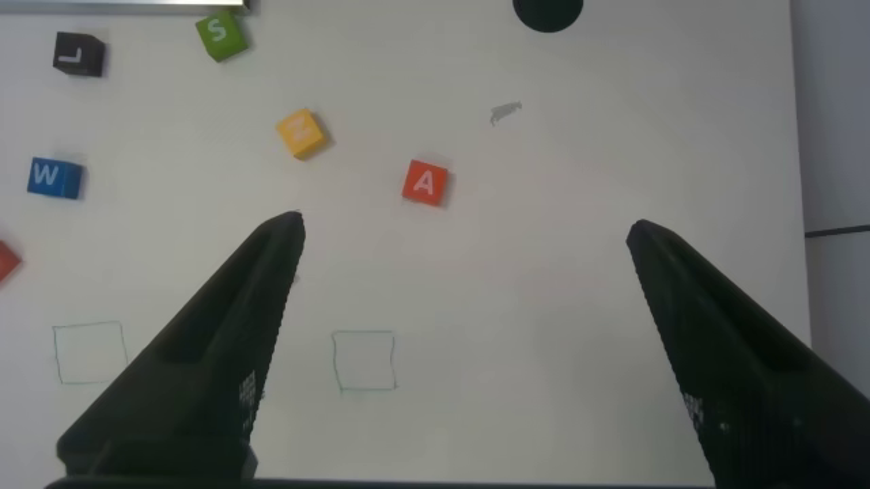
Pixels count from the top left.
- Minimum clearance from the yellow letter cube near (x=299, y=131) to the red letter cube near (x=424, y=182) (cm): 7
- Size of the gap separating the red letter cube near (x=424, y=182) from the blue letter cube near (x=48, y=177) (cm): 27
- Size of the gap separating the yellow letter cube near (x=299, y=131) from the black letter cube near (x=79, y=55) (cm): 16
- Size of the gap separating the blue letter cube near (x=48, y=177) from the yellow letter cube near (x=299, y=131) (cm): 17
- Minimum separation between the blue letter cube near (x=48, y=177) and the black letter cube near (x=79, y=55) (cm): 7
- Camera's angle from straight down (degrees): 3
